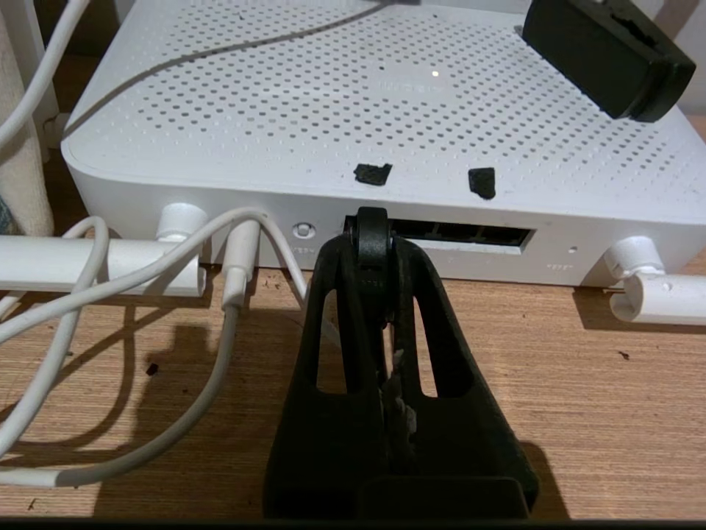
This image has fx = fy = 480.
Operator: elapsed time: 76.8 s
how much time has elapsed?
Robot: 76.8 s
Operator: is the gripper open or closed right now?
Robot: it looks closed
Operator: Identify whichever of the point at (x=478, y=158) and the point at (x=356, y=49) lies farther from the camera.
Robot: point at (x=356, y=49)
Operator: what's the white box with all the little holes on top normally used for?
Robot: providing wifi or internet
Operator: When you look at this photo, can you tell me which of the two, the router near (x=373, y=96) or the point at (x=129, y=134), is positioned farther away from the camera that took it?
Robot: router near (x=373, y=96)
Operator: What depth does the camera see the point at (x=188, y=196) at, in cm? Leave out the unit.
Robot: 12.7
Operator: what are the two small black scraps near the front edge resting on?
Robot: the two small black scraps are on top of the white router.
